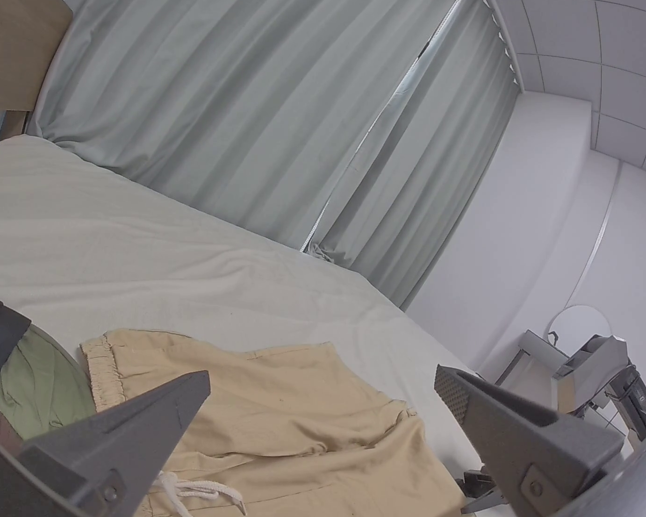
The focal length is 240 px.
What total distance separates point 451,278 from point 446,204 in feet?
2.23

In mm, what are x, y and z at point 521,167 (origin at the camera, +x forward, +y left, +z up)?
(1825, -1899, 850)

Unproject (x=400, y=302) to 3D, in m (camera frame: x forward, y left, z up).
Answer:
(2.120, -0.696, -0.394)

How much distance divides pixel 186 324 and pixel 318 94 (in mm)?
1121

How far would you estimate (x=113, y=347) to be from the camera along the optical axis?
19.8cm

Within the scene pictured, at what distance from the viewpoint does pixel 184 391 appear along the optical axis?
7.2cm

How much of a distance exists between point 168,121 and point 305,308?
2.850ft

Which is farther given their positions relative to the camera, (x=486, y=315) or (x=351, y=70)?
(x=486, y=315)

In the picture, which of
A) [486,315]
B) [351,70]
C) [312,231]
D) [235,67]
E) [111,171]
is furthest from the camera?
[486,315]

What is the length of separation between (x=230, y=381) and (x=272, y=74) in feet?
3.68

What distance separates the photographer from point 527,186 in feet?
5.88

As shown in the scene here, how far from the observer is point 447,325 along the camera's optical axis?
2043 millimetres

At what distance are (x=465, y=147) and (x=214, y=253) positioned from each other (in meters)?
2.04

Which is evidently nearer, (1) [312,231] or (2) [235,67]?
(2) [235,67]

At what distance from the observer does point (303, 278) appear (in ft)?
3.06

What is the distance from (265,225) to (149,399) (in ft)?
4.02

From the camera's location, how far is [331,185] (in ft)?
4.28

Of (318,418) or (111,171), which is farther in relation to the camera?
(111,171)

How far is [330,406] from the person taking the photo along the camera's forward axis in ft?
1.19

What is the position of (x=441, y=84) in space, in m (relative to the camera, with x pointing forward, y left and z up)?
(1.278, -0.782, 1.135)

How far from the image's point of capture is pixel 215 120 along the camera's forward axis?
34.22 inches

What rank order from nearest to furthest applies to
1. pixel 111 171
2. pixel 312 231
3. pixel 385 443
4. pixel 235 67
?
1. pixel 385 443
2. pixel 111 171
3. pixel 235 67
4. pixel 312 231

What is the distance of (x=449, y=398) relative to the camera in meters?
0.09
